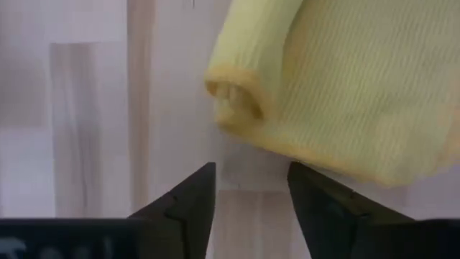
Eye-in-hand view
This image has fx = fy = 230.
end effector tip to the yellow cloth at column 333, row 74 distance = 5.5 centimetres
